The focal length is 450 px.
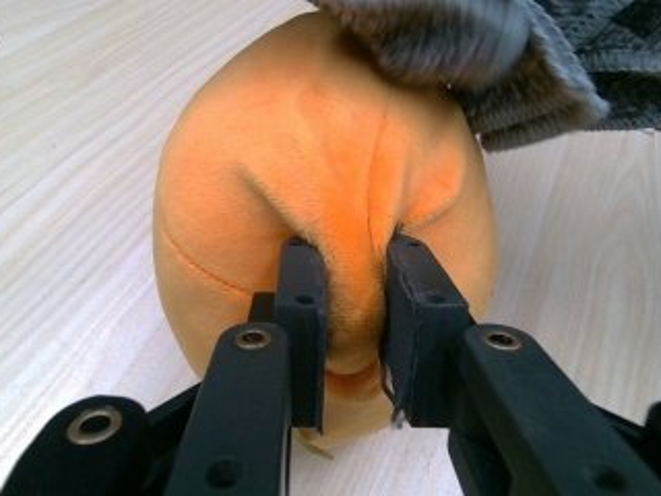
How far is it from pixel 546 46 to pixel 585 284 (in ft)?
0.551

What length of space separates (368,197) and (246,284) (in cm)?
3.4

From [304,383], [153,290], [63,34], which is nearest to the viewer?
[304,383]

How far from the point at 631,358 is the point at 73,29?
423 millimetres

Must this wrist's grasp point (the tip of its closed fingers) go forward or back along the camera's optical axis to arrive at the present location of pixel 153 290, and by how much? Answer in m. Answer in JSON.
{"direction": "forward", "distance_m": 0.099}

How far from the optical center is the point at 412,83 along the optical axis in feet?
0.363

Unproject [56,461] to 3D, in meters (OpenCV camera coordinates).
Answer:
(-0.032, 0.025, 0.051)

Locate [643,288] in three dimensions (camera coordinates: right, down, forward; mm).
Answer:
(171, 22, 251)

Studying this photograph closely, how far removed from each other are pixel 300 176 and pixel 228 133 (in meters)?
0.019

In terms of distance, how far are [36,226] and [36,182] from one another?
0.104ft

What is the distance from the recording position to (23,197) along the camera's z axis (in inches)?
9.25

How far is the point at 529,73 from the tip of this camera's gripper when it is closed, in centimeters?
7.6

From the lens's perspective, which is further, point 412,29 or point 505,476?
point 412,29

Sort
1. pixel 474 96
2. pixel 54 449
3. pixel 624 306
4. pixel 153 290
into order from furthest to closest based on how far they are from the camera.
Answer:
pixel 624 306
pixel 153 290
pixel 474 96
pixel 54 449

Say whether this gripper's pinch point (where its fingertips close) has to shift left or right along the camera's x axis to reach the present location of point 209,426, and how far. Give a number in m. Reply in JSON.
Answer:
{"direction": "left", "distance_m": 0.019}

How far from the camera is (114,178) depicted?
25.1 cm

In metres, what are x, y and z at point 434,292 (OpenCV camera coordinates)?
(0.018, 0.008, 0.080)

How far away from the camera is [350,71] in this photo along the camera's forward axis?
0.103 meters

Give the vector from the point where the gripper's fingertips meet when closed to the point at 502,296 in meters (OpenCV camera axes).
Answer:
(0.084, 0.018, 0.122)

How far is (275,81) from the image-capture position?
99mm

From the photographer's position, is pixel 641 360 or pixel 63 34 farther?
pixel 63 34

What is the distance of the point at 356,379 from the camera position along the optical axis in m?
0.103

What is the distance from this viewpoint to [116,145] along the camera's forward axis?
0.266 meters

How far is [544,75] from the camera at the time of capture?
124 millimetres

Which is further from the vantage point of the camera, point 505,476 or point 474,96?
point 474,96

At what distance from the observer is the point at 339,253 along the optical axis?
0.308 ft

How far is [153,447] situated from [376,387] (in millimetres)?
56
